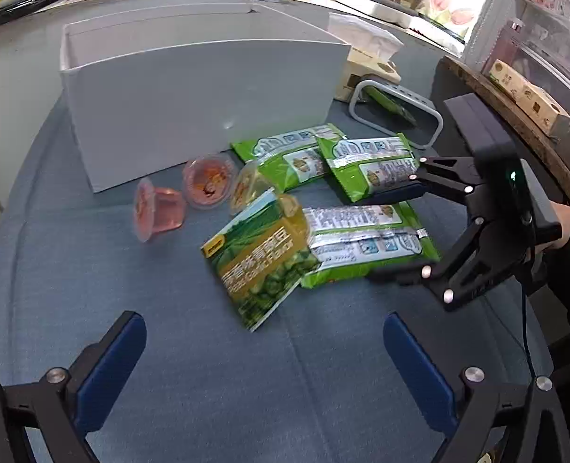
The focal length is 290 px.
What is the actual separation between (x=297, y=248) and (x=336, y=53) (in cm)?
22.5

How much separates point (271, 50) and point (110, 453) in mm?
327

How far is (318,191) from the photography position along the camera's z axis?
0.28m

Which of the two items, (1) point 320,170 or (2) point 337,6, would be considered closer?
(1) point 320,170

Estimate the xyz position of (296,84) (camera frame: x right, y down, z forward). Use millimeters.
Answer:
(13, -150, 270)

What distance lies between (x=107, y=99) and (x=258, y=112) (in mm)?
148

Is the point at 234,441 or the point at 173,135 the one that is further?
the point at 173,135

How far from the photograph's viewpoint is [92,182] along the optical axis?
0.21 m

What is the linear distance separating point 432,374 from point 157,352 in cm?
15.7

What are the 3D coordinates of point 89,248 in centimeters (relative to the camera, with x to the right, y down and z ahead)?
(-15.1, 1.3, 18.6)

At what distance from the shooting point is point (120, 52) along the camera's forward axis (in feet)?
0.92

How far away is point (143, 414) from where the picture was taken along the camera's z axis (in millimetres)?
133

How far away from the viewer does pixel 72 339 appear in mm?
144

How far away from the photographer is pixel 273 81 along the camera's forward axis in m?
0.25

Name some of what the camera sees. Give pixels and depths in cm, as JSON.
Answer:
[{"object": "white-rimmed tray", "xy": [399, 114], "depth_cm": 40.6}, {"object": "beige tissue pack", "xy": [369, 60], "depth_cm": 38.2}, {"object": "green pea bag", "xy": [260, 262], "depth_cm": 18.3}, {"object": "white box", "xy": [202, 111], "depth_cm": 22.9}]

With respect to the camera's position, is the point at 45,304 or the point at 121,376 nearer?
the point at 121,376

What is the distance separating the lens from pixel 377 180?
28.3cm

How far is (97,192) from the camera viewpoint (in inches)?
8.52
